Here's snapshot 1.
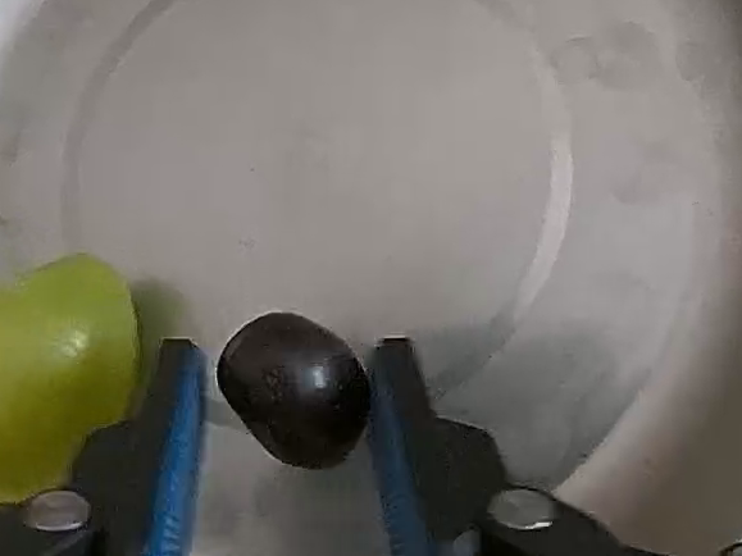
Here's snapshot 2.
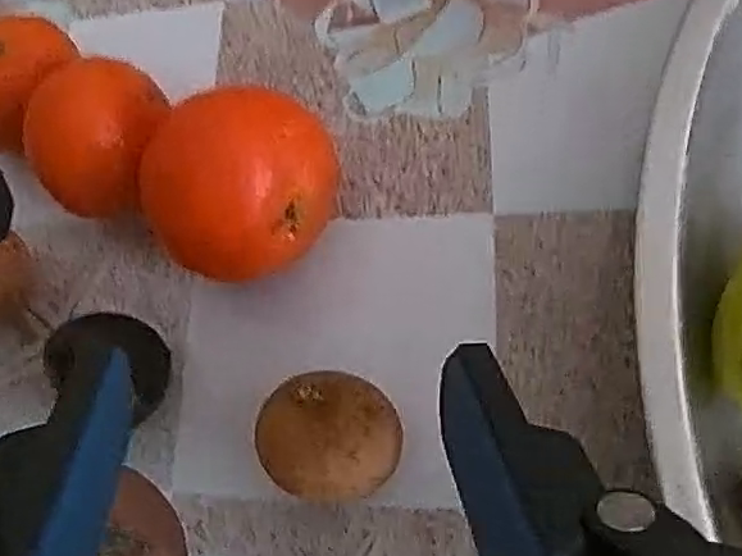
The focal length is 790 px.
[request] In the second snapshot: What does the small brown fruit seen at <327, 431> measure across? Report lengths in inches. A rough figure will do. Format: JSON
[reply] {"result_in": 1}
